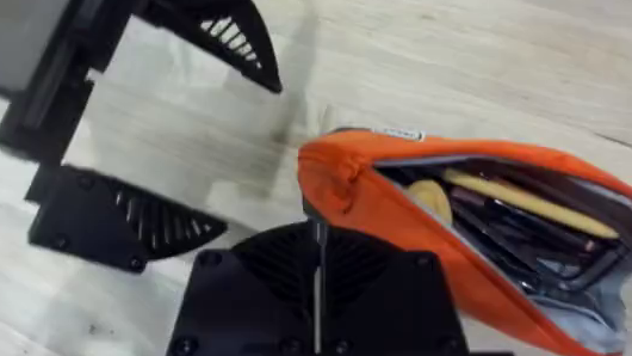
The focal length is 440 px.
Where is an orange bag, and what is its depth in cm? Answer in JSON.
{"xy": [357, 161], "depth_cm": 25.7}
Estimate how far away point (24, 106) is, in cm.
18.4
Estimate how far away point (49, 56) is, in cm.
18.6
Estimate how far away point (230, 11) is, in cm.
25.5
